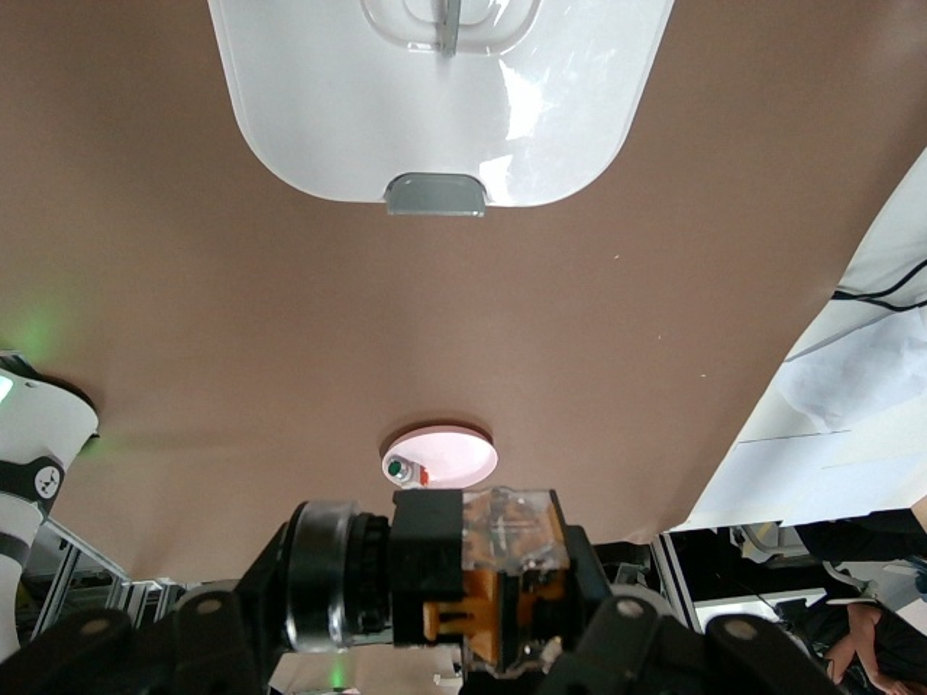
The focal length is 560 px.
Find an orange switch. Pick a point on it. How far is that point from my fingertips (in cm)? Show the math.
Where the fingertips would meet: pixel (432, 565), depth ≈ 16.4 cm
Orange switch: pixel (478, 558), depth ≈ 12.0 cm
Ahead = object depth - fingertip depth = 12.0 - 16.4 = -4.4 cm
Right of the fingertips ≈ 1.3 cm
Down from the fingertips ≈ -1.8 cm
Total distance = √(ahead² + right² + down²) = √((-4.4)² + 1.3² + (-1.8)²) = 4.9 cm
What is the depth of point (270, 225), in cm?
54.9
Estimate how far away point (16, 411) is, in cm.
64.5
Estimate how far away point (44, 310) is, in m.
0.60
